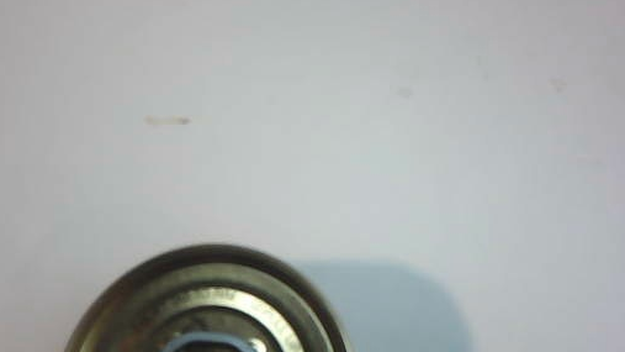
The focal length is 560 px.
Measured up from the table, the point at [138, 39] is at 0.0 cm.
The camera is 13.6 cm above the table.
